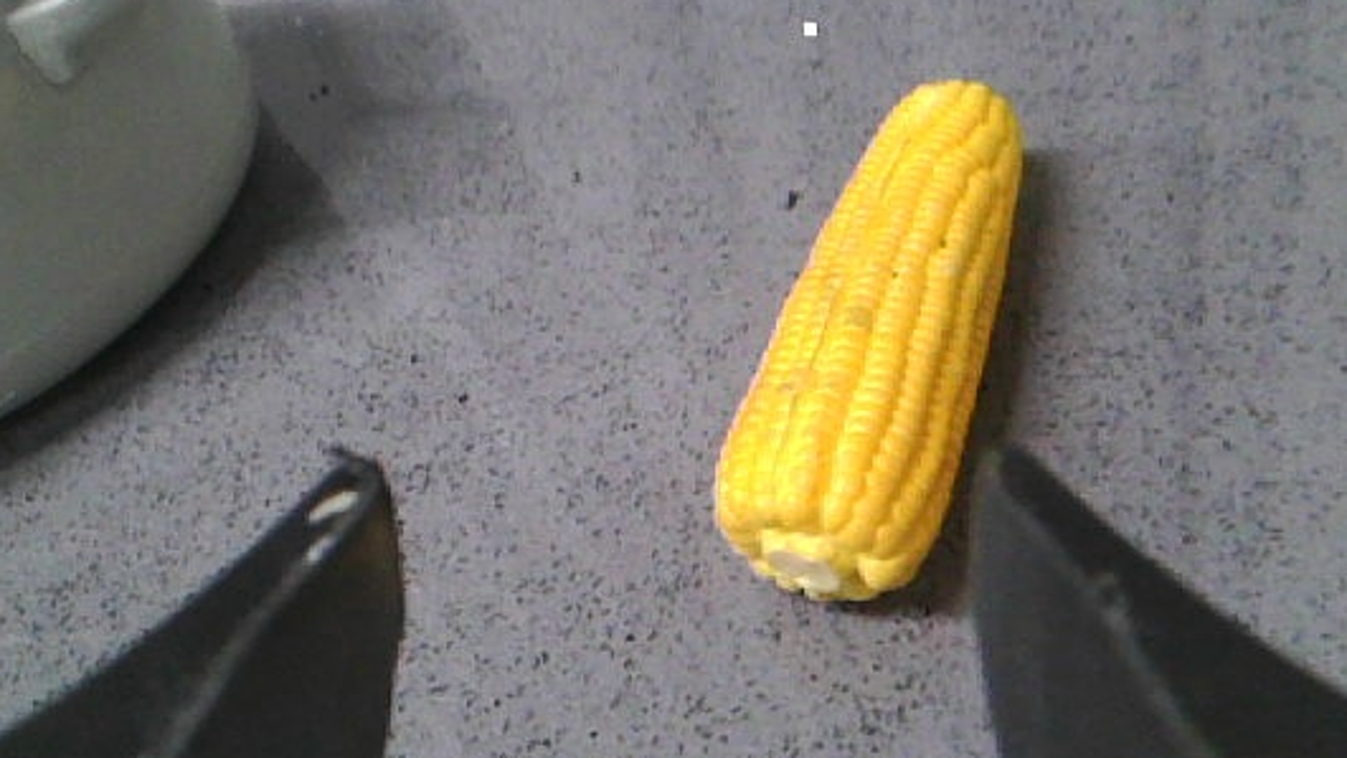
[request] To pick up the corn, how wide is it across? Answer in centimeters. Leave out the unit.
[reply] 4.8
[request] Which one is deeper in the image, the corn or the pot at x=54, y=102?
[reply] pot
